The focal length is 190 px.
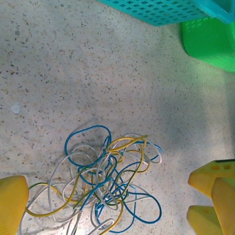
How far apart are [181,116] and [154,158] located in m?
0.103

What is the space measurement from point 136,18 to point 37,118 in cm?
20.0

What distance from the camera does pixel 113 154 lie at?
231mm

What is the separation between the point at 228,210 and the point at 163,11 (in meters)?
0.235

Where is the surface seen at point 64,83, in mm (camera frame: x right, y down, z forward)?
(-57, -36, 200)

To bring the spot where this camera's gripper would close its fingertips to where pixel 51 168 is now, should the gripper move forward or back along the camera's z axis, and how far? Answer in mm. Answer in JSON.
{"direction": "forward", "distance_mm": 93}

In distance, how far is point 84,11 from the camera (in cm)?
22.4

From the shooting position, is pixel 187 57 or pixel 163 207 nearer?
pixel 163 207

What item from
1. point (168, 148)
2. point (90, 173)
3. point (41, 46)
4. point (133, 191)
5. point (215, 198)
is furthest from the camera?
point (168, 148)

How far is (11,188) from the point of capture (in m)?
0.082

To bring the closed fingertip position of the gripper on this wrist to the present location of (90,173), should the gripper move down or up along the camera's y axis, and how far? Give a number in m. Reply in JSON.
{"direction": "down", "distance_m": 0.029}

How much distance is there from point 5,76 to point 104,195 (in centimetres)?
15.3

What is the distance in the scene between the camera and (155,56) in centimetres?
30.3

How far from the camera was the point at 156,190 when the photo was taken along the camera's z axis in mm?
279

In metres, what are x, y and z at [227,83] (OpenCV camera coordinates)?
(0.281, -0.086, 0.482)

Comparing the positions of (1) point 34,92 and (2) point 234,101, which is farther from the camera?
(2) point 234,101

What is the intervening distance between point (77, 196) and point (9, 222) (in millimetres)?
126

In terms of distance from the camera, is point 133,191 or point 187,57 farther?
point 187,57

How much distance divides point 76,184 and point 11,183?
0.386 feet

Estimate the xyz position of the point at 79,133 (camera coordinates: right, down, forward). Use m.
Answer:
(-0.042, 0.018, 0.207)

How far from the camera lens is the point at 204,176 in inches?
7.96

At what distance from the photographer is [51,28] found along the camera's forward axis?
0.197 metres

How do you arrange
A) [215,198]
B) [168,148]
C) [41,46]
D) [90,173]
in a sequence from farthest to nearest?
[168,148] → [90,173] → [41,46] → [215,198]

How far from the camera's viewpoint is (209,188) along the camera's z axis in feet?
0.668

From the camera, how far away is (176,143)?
0.320 metres

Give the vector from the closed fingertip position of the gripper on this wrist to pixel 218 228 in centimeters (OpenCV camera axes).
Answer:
(7.1, 4.5, 4.1)

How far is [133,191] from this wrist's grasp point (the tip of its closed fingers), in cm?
17.1
